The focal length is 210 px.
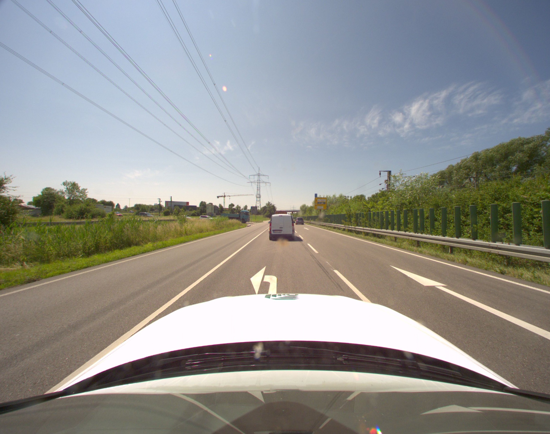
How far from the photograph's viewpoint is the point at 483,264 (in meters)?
6.25

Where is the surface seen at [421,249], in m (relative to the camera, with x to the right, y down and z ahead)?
(6.18, 1.46, 8.94)

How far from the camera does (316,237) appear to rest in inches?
625

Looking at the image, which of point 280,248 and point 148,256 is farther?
point 280,248

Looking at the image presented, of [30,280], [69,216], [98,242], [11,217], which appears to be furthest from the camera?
[69,216]

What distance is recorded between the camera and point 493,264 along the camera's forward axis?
618 cm

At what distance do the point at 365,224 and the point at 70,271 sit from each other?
16.7 m

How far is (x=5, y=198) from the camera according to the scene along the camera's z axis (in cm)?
1253

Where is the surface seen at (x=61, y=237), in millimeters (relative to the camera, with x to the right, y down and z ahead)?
(-8652, 837, 8170)

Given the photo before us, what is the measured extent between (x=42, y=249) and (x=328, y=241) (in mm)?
12712

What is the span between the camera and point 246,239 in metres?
15.2

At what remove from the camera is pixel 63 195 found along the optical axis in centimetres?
6194

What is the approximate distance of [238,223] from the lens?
40408mm

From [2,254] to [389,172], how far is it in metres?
35.8

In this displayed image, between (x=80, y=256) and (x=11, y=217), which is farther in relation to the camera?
(x=11, y=217)

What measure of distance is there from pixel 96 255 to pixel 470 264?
14.0 metres

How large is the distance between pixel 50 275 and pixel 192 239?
9.01 metres

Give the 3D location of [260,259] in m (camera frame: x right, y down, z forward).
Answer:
(-0.71, 1.59, 7.68)

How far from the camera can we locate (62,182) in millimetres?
62362

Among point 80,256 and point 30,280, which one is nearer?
point 30,280

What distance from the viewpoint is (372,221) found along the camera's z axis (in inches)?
596

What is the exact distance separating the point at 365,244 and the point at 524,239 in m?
5.65

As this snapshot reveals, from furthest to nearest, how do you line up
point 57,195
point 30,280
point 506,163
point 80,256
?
1. point 57,195
2. point 506,163
3. point 80,256
4. point 30,280
